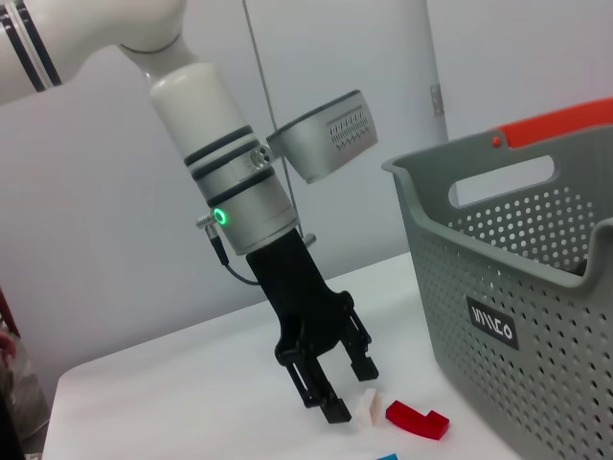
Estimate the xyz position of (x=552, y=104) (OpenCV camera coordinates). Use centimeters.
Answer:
(30.4, -16.1, 74.4)

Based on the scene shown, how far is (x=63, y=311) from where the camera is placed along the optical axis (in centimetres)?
82.0

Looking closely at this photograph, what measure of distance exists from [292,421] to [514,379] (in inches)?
9.02

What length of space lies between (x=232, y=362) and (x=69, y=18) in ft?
1.357

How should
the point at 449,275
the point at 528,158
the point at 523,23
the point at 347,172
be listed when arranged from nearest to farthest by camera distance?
the point at 449,275, the point at 528,158, the point at 523,23, the point at 347,172

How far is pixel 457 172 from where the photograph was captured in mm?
548

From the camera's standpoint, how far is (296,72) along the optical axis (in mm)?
829

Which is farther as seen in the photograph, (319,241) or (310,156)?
(319,241)

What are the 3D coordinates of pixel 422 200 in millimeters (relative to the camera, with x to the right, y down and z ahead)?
(103, -29, 541)

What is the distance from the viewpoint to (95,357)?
83.7cm

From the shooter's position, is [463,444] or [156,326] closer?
[463,444]

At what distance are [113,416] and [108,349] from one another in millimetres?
225

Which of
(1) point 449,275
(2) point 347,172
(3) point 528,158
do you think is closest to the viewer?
(1) point 449,275

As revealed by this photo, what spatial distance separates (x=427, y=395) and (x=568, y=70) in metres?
0.446

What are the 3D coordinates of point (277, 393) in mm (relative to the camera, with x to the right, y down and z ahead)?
(-36, 163, 586)

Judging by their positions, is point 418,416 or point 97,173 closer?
point 418,416

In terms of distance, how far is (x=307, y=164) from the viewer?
466mm

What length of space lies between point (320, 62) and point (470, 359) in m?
0.527

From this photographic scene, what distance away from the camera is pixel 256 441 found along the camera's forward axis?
51.7 cm

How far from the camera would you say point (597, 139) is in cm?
56.1

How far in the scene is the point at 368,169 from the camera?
2.896 feet

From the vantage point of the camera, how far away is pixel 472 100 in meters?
0.817

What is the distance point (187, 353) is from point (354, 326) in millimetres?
306
